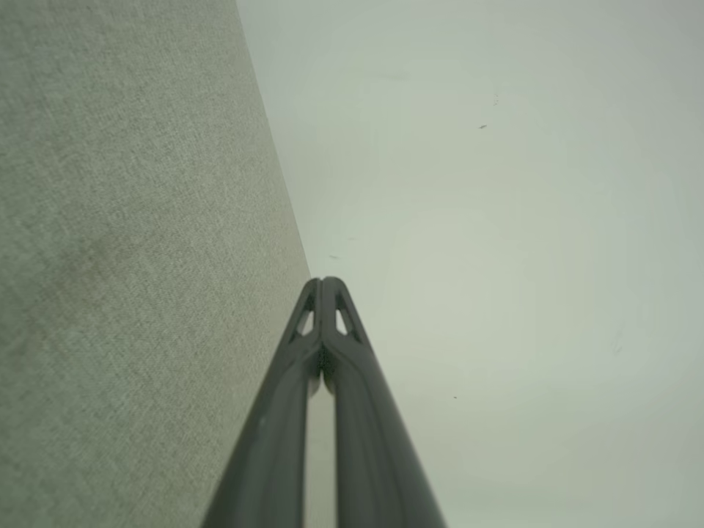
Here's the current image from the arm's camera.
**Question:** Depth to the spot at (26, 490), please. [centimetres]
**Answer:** 9.2

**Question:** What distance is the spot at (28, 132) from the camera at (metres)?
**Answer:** 0.099

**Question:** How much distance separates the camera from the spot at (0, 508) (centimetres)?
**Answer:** 8.4

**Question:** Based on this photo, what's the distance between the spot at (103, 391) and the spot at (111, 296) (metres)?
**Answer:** 0.037

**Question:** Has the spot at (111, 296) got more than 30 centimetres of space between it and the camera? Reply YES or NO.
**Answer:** NO

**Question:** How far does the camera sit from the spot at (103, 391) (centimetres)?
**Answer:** 12.3

